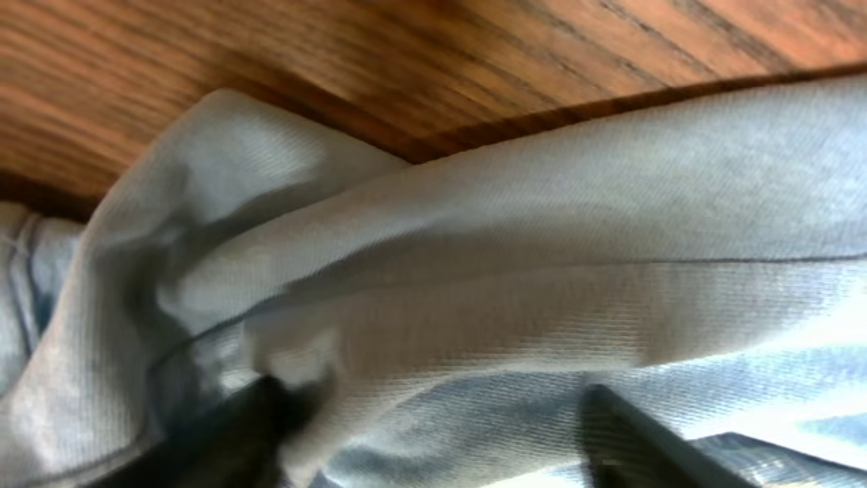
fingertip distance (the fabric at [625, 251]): 2.0 in
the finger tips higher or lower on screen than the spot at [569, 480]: higher
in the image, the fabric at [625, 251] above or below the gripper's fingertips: above
